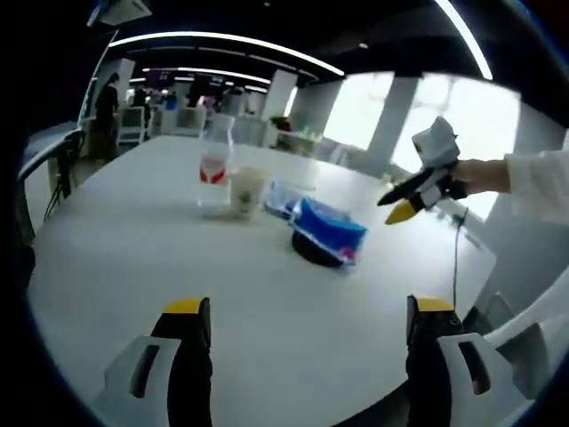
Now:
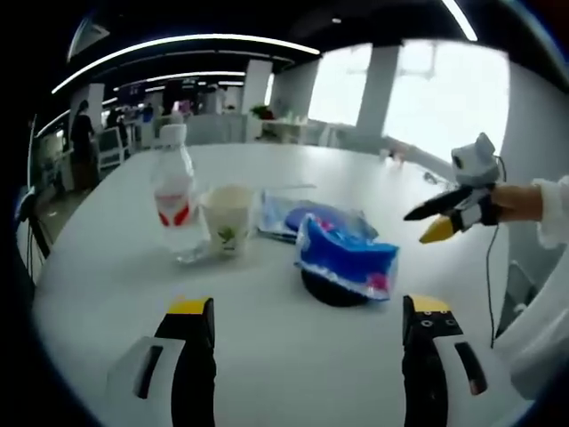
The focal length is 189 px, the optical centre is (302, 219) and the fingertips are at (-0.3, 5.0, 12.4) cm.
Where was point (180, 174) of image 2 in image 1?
[224, 149]
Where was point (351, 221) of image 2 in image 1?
[338, 215]
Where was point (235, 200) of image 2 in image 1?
[257, 175]
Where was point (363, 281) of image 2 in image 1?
[337, 249]
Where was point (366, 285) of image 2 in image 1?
[340, 253]
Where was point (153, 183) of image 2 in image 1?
[200, 149]
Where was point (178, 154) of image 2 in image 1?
[224, 132]
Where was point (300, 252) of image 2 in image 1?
[294, 218]
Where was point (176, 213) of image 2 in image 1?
[214, 174]
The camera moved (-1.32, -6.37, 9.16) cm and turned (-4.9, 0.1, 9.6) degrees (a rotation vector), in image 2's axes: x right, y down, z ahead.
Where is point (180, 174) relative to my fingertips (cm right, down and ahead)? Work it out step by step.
Match in image 1: (224, 149)
Lens distortion: too large to triangulate
Depth by eye ≈ 16.7 cm
Right of the camera ≈ -13.1 cm
Down from the camera ≈ -4.7 cm
Offset = (right, down, depth) - fingertips = (-13.1, -4.7, 16.7) - (-0.3, 5.0, 12.4) = (-12.8, -9.7, 4.3) cm
Between the fingers? no
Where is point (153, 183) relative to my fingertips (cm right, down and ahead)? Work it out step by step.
Match in image 1: (200, 149)
Lens distortion: too large to triangulate
Depth by eye ≈ 15.5 cm
Right of the camera ≈ -16.2 cm
Down from the camera ≈ -3.8 cm
Offset = (right, down, depth) - fingertips = (-16.2, -3.8, 15.5) - (-0.3, 5.0, 12.4) = (-15.9, -8.8, 3.1) cm
Between the fingers? no
